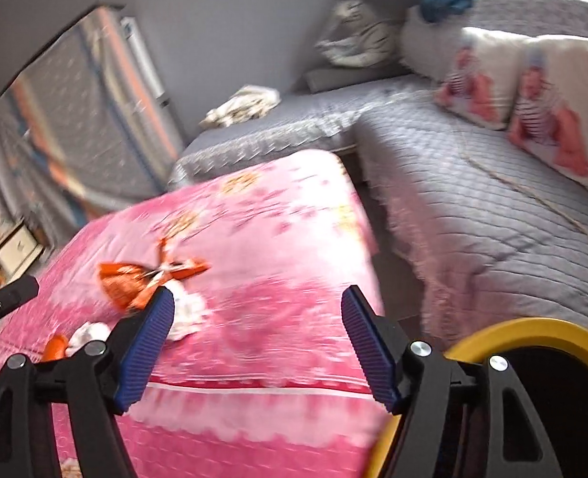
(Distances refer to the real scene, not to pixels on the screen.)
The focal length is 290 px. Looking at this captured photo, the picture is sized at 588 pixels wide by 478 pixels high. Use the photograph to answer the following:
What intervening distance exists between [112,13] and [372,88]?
184.5 centimetres

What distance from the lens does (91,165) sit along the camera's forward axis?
1810 mm

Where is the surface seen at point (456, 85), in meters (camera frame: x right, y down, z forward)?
(0.637, -0.552, 0.872)

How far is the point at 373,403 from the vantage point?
211mm

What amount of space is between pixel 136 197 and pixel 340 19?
1946 mm

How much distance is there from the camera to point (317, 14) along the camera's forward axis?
169.7 cm

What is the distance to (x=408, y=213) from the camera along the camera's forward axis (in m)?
0.690

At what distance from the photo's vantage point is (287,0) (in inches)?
64.12

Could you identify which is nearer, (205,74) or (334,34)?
(334,34)

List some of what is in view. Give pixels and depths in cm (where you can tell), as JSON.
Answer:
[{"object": "yellow-rimmed bin", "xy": [546, 328]}, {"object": "white tissue", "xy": [188, 313], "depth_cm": 28.3}, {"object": "orange wrapper", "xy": [133, 280], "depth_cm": 33.3}, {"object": "grey quilted sofa", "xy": [484, 208], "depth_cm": 49.6}]

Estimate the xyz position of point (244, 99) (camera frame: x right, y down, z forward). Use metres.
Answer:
(-0.294, -0.866, 1.663)

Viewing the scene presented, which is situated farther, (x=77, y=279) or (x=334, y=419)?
(x=77, y=279)

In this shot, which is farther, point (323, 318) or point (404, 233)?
point (404, 233)

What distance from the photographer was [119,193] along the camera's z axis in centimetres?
195.4

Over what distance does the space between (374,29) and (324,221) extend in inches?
74.26

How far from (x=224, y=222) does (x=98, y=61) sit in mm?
1854

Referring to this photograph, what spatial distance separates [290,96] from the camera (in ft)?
6.264

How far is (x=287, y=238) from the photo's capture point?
1.246ft
